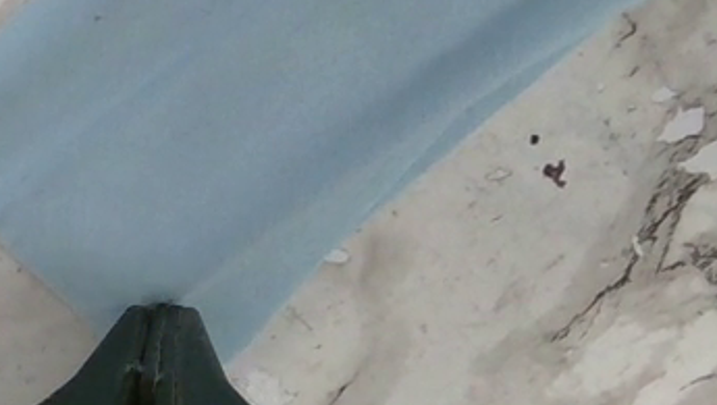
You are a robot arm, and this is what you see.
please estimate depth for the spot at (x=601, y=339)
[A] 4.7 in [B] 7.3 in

B

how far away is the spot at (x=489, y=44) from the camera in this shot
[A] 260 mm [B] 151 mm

B

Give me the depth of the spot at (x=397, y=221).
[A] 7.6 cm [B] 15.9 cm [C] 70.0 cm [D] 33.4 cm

B

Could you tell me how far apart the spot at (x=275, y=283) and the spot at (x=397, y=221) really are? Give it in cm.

2.4 cm

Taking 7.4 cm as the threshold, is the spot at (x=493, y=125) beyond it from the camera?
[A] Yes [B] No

A

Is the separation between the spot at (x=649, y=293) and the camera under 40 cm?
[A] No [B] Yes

B

